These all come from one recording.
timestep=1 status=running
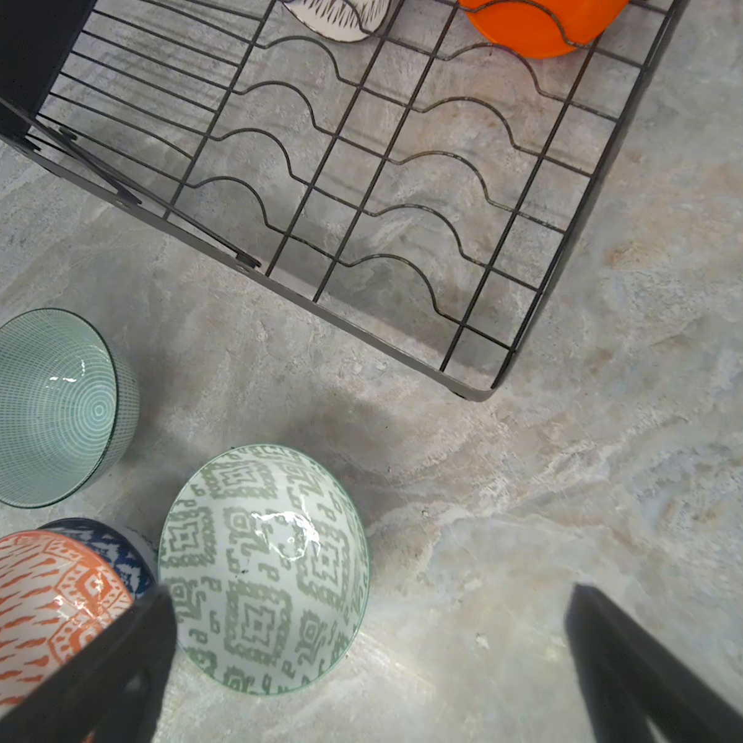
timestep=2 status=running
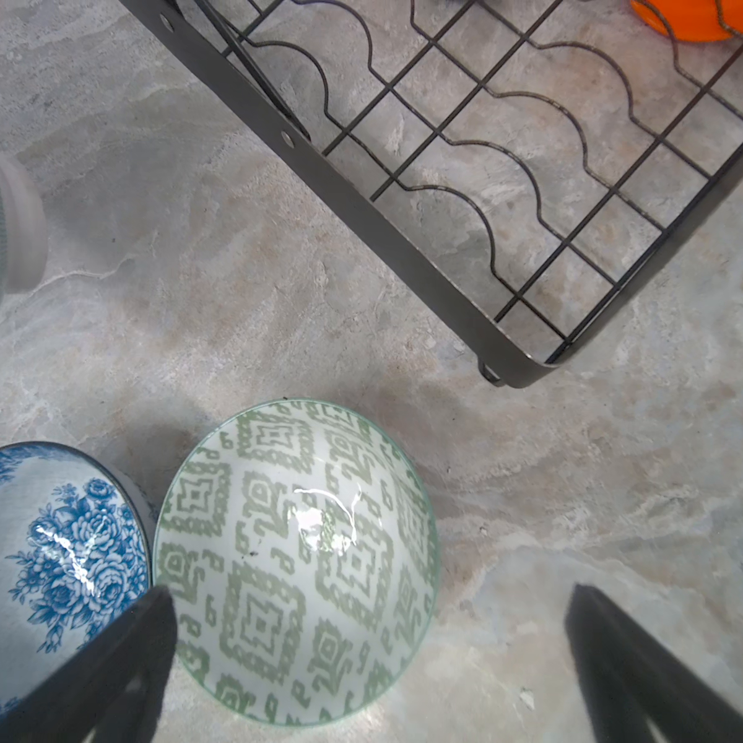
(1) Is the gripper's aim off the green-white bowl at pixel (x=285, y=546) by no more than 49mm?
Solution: Nope
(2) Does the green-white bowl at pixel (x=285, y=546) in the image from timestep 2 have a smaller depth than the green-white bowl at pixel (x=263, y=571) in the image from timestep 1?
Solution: Yep
